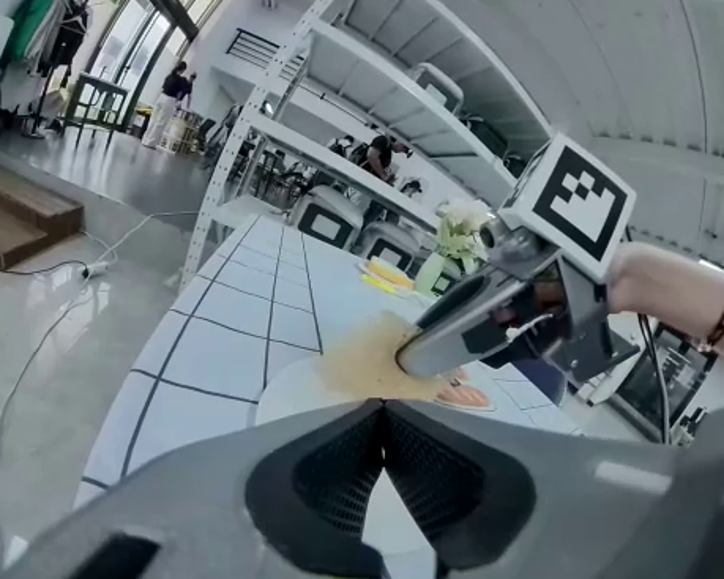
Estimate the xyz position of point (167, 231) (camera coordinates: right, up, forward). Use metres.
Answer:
(-1.212, 0.353, 1.251)

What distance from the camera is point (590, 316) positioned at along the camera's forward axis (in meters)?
0.10

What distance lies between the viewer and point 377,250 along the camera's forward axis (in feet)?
4.07

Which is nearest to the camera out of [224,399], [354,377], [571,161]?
[571,161]

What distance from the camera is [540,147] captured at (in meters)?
1.15

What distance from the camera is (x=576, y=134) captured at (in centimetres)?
156.7

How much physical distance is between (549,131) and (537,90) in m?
1.01

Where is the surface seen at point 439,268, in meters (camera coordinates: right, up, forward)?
(0.209, 0.056, 0.619)

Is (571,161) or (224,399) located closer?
(571,161)

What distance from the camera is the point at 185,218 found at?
4.706 ft

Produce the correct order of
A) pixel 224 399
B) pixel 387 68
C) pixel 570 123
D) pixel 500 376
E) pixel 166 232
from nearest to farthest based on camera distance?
1. pixel 224 399
2. pixel 500 376
3. pixel 387 68
4. pixel 166 232
5. pixel 570 123

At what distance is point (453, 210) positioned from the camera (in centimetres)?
53.7

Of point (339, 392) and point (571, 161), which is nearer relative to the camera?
point (571, 161)

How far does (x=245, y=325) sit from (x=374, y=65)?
1001mm

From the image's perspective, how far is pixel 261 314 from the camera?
229 mm

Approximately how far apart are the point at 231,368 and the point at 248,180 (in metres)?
1.39

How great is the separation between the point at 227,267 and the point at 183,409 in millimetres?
198

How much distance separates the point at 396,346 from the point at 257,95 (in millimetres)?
926

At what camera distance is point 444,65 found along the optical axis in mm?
977

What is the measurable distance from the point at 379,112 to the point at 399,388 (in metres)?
1.52

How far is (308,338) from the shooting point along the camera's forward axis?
233 millimetres

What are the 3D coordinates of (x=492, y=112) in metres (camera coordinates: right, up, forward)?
(0.802, 1.116, 1.145)

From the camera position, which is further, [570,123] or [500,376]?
[570,123]
